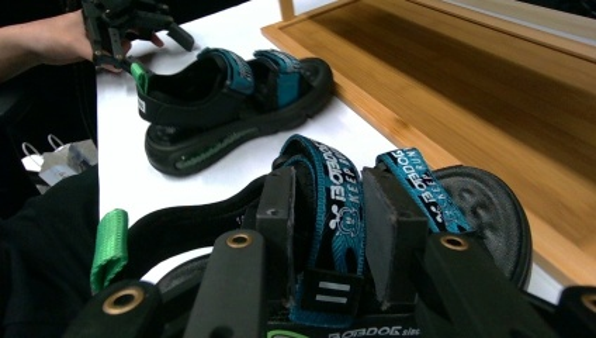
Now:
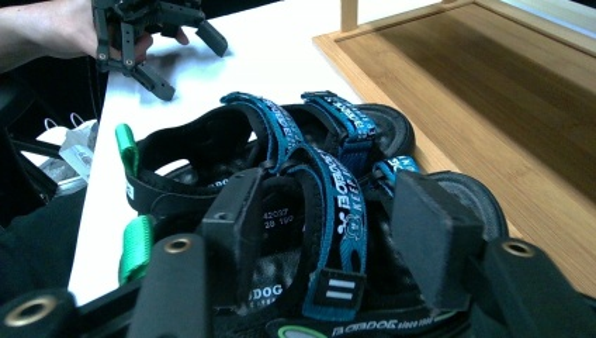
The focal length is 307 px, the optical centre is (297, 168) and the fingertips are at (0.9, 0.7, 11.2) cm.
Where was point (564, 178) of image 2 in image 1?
[430, 87]
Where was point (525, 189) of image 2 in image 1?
[406, 96]
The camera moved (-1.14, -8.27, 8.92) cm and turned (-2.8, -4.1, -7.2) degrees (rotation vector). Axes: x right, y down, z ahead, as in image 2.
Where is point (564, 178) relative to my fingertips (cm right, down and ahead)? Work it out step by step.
In image 1: (430, 87)
Lens distortion: small
Without the rotation = (430, 87) rotated by (2.8, 4.1, 7.2) degrees = (470, 87)
Parallax in x = 470 - 564 = -94 px
Pixels from centre = 470 - 297 = 173 px
Depth = (focal length · move right - pixels from centre · move ahead) / parallax = (307 · (-1.14) - 173 · 8.92) / (-94) = (-349.98 - 1543.16) / (-94) = -1893.14 / (-94) = 20.1 cm
Right of the camera ≈ 17.7 cm
Down from the camera ≈ 0.6 cm
From the fingertips = (right, down, depth) - fingertips = (17.7, 0.6, 20.1) - (0.9, 0.7, 11.2) = (16.8, -0.1, 8.9) cm
Between the fingers? no
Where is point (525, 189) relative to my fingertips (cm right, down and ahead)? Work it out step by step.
In image 1: (406, 96)
Lens distortion: small
Without the rotation = (406, 96) rotated by (2.8, 4.1, 7.2) degrees = (442, 94)
Parallax in y = 94 - 189 = -95 px
Pixels from centre = 94 - 168 = -74 px
Depth = (focal length · move down - pixels from centre · move ahead) / parallax = (307 · (-8.27) - (-74) · 8.92) / (-95) = (-2538.89 - (-660.08)) / (-95) = -1878.81 / (-95) = 19.8 cm
Right of the camera ≈ 14.9 cm
Down from the camera ≈ 1.3 cm
From the fingertips = (right, down, depth) - fingertips = (14.9, 1.3, 19.8) - (0.9, 0.7, 11.2) = (14.0, 0.6, 8.6) cm
Between the fingers? no
